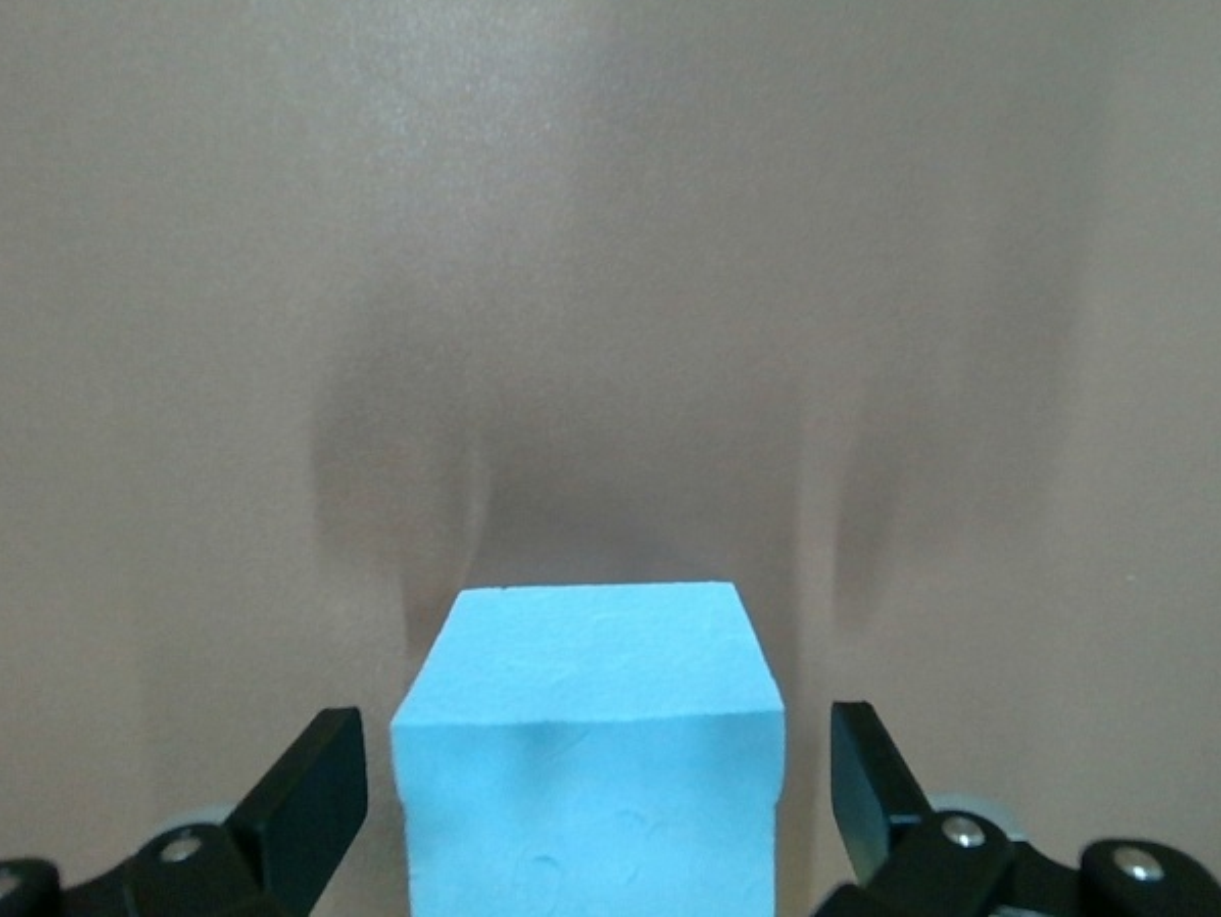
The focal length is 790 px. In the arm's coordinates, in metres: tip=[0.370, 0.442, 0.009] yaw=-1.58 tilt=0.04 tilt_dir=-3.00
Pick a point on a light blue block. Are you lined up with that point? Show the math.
Light blue block: at (589, 734)
Spot straight below the gripper: (597, 717)
Offset right in the picture ≈ 0.002 m
Offset up in the picture ≈ 0.024 m (measured parallel to the ground, though from here the point appears below the landing spot)
Picture right, in the arm's axes = (cos(yaw), sin(yaw)) = (cos(-1.58), sin(-1.58)) = (-0.009, -1.000)
Picture up, in the arm's axes = (-sin(yaw), cos(yaw)) = (1.000, -0.009)
Move = offset right × picture right + offset up × picture up = 0.002 × (-0.009, -1.000) + 0.024 × (1.000, -0.009) = (0.024, -0.002) m
New position = tip + move = (0.370, 0.442) + (0.024, -0.002) = (0.394, 0.440) m
Distance to move = √(0.024² + (-0.002)²) = 0.024 m
Lined up (within 0.02 m)? 0.024 ≥ 0.02, so no
